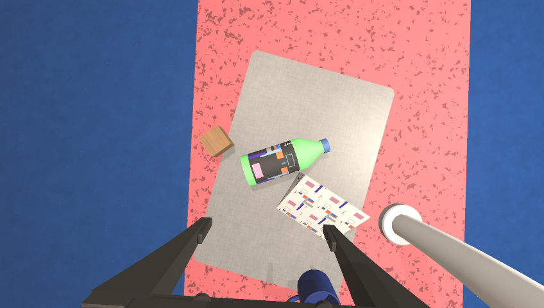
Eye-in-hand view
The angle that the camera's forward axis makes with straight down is 1°.
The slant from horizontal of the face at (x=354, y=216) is 45°.
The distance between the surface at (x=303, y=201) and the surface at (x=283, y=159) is 99 millimeters.
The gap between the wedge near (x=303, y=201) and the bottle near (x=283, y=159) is 6 millimeters.
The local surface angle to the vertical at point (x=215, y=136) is 90°.
